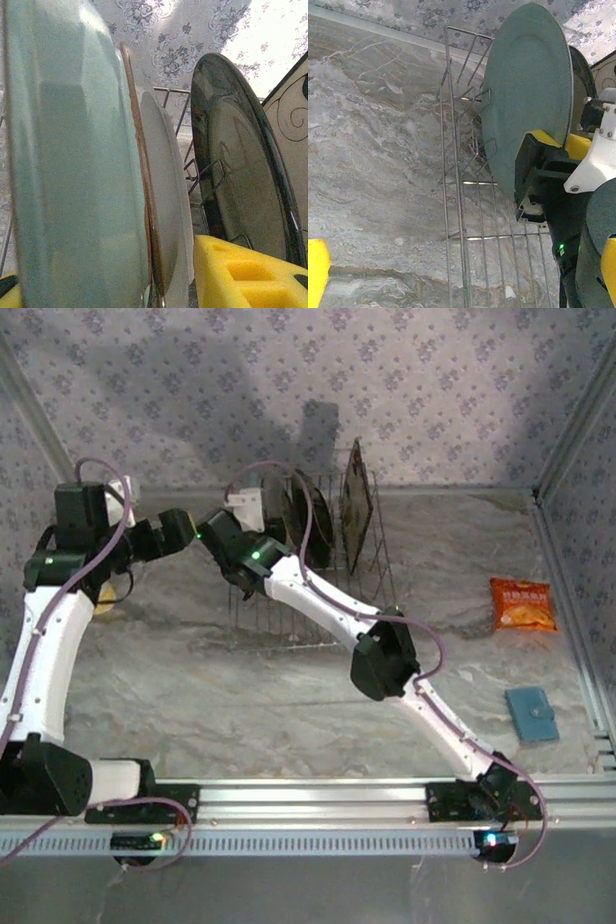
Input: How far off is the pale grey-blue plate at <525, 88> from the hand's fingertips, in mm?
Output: The gap is 269 mm.
